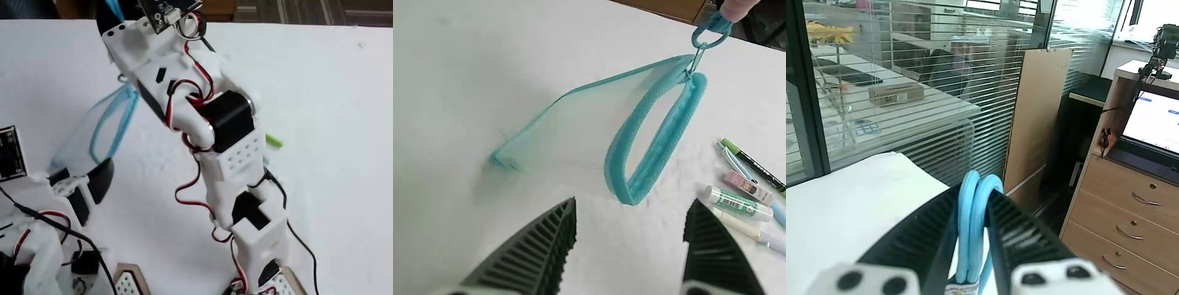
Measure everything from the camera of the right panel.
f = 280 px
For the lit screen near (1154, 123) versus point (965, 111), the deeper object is the lit screen near (1154, 123).
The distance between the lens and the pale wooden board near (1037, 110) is 1.49 meters.
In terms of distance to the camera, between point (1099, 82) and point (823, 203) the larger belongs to point (1099, 82).
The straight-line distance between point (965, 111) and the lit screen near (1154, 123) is 0.88 meters.
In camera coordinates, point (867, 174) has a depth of 0.69 meters.
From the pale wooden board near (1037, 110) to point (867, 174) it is 1.02 meters.
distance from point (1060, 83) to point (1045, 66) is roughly 0.26 meters
